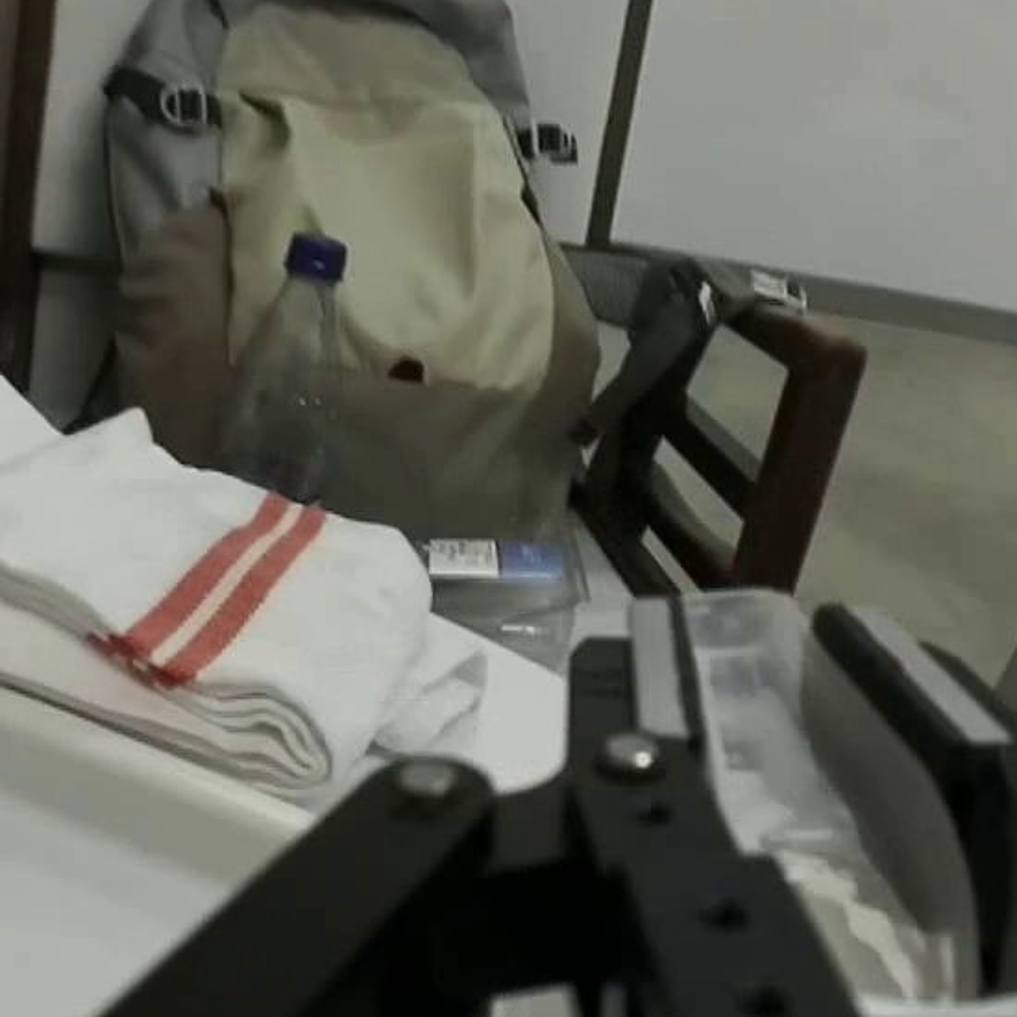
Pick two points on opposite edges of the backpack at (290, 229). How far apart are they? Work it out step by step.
Physical span ~ 27.5 cm
Endpoints: (111, 224), (547, 237)
Span in the image = sqrt((547 - 111)**2 + (237 - 224)**2) = 436 px
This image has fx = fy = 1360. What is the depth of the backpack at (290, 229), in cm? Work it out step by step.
Distance from the camera = focal length * physical span / span in the image = 1360 * 27.5 / 436 = 85.8 cm
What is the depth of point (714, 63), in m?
1.171
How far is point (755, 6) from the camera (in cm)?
115.5
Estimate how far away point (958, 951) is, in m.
0.129
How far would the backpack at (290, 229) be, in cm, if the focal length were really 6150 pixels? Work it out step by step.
Distance from the camera = focal length * physical span / span in the image = 6150 * 27.5 / 436 = 387.9 cm
